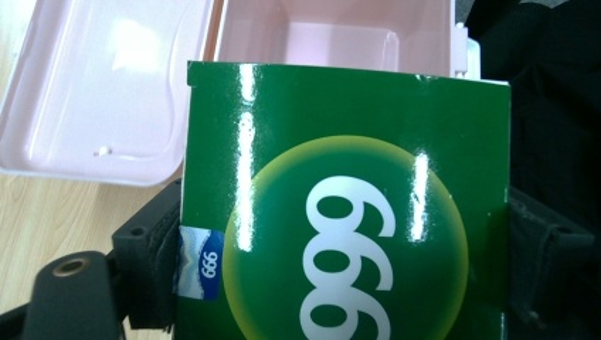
I need to know which of point <299, 176> and the pink box @ <333, 36> is farther from the camera.

pink box @ <333, 36>

At which pixel can you see the green carton, and how far away, in cm?

<340, 206>, 7.2 centimetres

